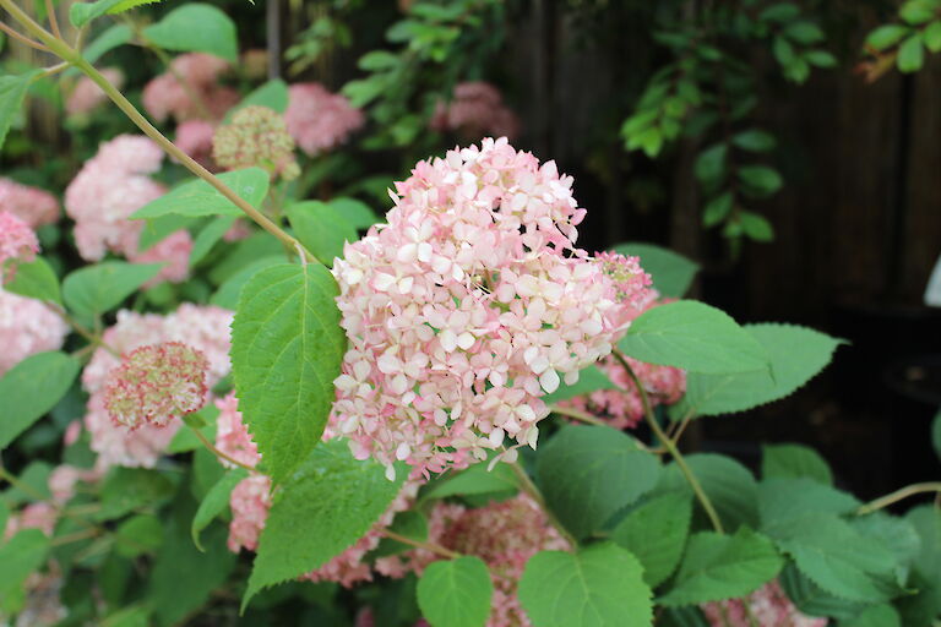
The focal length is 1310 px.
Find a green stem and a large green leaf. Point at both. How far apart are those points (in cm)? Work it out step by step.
Green stem: pixel (670, 445), depth ≈ 68.6 cm
Large green leaf: pixel (286, 361), depth ≈ 53.2 cm
Difference across the image ≈ 18.7 cm
Depth difference = 68.6 - 53.2 = 15.4 cm
Distance = √(difference across the image² + depth difference²) = √(18.7² + 15.4²) = 24.2 cm
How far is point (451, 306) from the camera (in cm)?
52.6
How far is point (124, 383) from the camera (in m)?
0.60
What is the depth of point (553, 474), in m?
0.68
